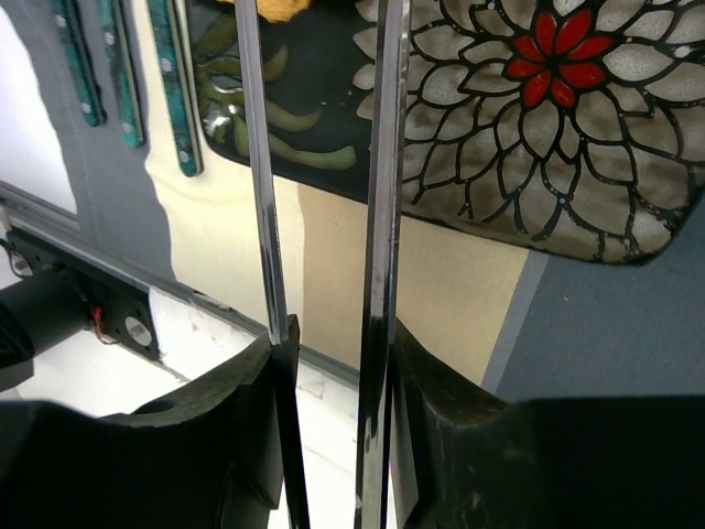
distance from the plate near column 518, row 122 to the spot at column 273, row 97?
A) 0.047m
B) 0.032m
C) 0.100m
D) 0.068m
C
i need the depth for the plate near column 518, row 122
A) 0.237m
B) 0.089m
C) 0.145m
C
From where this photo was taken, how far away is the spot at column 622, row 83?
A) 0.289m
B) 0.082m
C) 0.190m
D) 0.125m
D
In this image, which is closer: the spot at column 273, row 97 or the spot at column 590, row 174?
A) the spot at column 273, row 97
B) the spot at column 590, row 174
B
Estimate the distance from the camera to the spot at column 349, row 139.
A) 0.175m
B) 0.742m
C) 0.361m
A
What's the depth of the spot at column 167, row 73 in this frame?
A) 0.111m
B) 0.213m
B
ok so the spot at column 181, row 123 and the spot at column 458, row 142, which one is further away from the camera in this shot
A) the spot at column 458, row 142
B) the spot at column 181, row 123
B
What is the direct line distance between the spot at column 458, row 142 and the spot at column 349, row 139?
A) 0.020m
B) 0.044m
B
